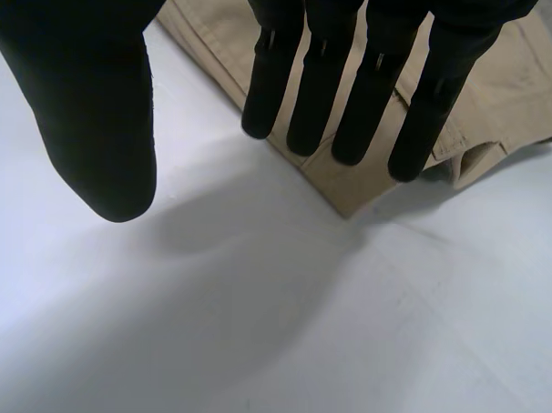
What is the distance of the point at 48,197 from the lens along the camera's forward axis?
13.9 cm

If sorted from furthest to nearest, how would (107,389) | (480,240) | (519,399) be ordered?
(480,240) > (519,399) > (107,389)

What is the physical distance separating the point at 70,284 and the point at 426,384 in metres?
0.144

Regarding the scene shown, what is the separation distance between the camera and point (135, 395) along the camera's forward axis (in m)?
0.112

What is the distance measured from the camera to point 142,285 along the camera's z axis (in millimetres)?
131

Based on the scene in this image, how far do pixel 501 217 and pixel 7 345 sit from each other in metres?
0.275

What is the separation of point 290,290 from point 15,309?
97 millimetres

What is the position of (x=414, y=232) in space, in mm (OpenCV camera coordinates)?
(78, 15, 203)

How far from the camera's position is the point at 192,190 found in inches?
6.48

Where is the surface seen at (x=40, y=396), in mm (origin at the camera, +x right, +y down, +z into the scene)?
(-69, 56, 105)

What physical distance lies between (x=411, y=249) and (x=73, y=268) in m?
0.160

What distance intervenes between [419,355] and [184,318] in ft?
0.334

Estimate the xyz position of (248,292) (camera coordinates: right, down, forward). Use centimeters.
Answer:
(-1.1, 3.5, 14.4)

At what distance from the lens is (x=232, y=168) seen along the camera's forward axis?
181 mm

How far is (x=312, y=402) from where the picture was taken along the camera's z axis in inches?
5.02

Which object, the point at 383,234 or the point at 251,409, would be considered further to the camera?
the point at 383,234

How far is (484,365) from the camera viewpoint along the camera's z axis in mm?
165

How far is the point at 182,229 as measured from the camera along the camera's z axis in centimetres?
15.0

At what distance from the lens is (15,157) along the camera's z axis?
0.146m

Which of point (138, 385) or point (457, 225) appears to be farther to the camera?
point (457, 225)

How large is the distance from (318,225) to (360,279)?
0.033m

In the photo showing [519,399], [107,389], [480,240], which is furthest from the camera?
[480,240]
